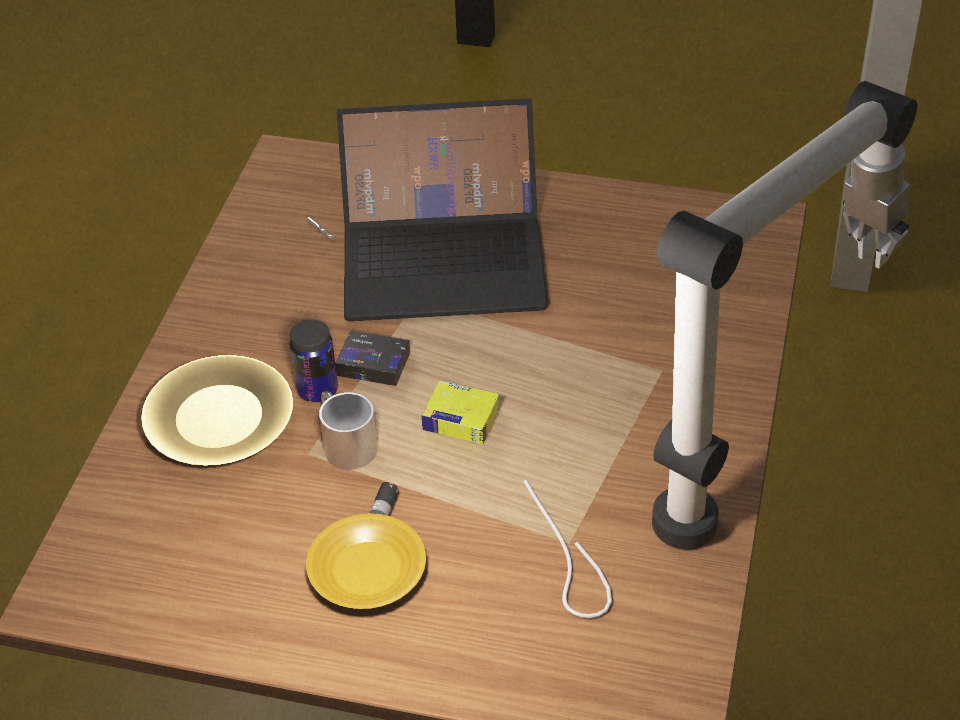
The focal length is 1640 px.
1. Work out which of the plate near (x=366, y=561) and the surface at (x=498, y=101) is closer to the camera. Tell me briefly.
The plate near (x=366, y=561), by the look of it.
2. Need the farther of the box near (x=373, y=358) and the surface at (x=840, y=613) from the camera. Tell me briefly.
The surface at (x=840, y=613) is the farther one.
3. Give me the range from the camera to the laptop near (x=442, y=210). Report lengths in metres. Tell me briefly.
Somewhere near 2.62 m.
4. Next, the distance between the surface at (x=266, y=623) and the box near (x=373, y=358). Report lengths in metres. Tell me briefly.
That's roughly 0.46 m.
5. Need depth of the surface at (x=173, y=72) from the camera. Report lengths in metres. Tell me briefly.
It's 4.57 m away.
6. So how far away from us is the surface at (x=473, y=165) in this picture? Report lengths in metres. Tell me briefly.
2.60 m, roughly.
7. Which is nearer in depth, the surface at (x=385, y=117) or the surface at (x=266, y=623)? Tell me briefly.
The nearer one is the surface at (x=266, y=623).
